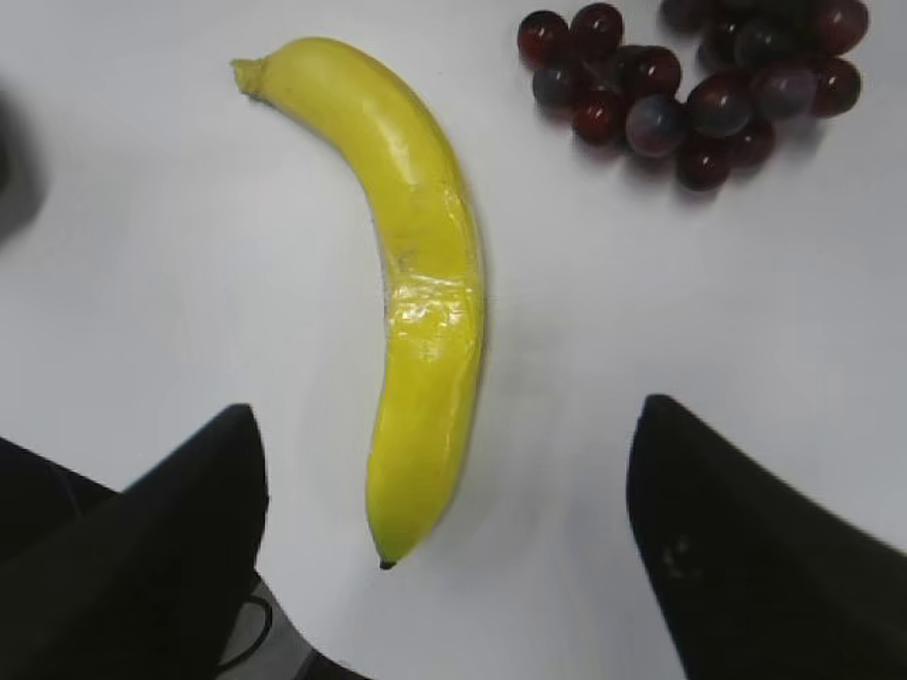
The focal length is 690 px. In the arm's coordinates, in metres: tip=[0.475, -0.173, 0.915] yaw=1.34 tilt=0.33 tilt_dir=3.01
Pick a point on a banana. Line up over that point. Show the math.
Banana: at (418, 284)
Going straight down, the gripper lands at: (453, 364)
Error right in the image ≈ -0.011 m
Error up in the image ≈ 0.026 m
Image right, in the arm's axes = (cos(yaw), sin(yaw)) = (cos(1.34), sin(1.34)) = (0.229, 0.973)
Image up, in the arm's axes = (-sin(yaw), cos(yaw)) = (-0.973, 0.229)
Move = error right × image right + error up × image up = -0.011 × (0.229, 0.973) + 0.026 × (-0.973, 0.229) = (-0.028, -0.005) m
Goal = tip + move = (0.475, -0.173) + (-0.028, -0.005) = (0.447, -0.178) m
Length of the move = √((-0.028)² + (-0.005)²) = 0.028 m
Lined up before moving (within 0.02 m)? 0.028 ≥ 0.02, so no
